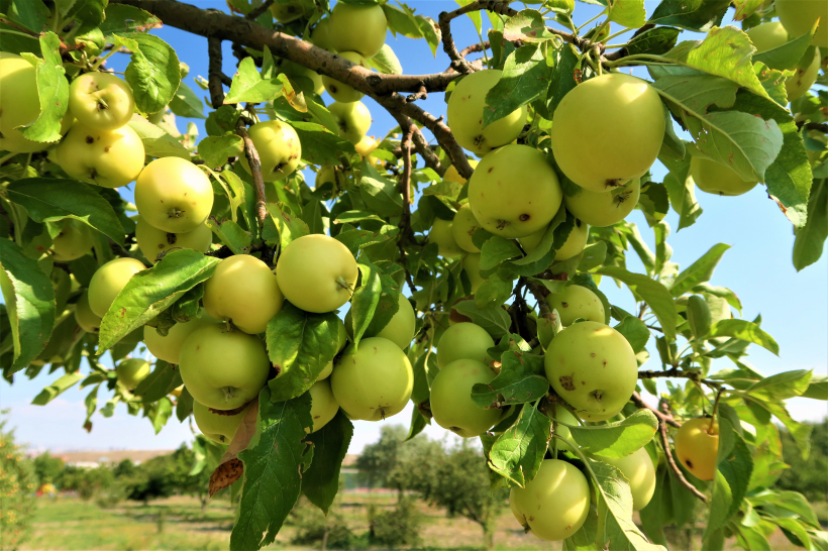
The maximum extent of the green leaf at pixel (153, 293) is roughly 3.1 inches.
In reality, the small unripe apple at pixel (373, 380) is 2.2 inches wide.
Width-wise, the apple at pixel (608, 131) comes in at 2.5 inches.
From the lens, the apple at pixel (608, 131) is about 12.8 inches away.
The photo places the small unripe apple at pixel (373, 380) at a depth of 14.9 inches.
